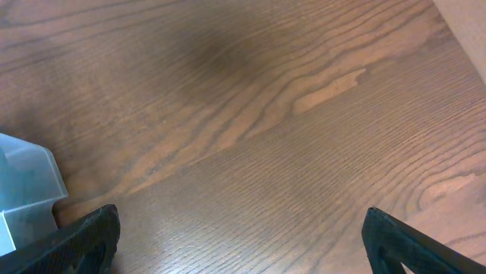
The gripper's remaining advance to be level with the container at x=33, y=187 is 0.121 meters.
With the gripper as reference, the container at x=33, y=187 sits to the left.
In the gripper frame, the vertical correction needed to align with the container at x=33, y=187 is 0.072 meters down.
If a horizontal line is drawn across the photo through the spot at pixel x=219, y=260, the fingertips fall above it.
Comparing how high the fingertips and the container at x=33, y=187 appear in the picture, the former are lower.
